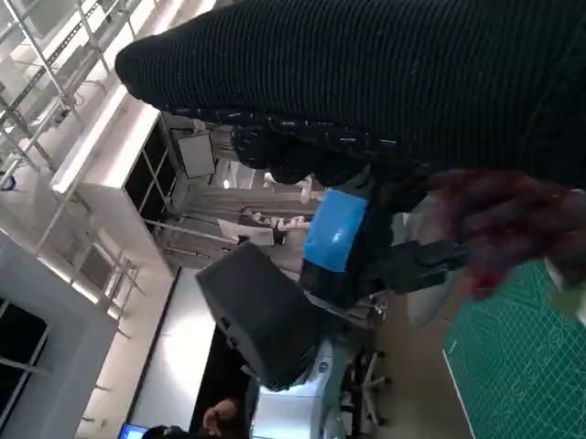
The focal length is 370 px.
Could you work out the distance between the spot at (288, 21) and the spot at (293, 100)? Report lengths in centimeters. 1.3
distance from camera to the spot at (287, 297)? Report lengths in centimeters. 16.6
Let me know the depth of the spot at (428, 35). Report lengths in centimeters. 5.5
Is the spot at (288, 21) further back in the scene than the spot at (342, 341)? no
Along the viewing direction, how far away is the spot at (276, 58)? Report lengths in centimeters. 6.4
